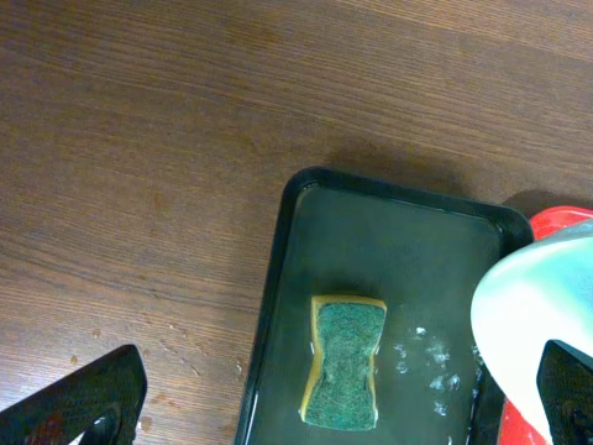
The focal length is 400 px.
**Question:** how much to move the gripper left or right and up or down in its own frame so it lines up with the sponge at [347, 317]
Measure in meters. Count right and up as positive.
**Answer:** (0.002, -0.121)

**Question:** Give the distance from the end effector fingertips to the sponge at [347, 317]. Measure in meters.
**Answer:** 0.205

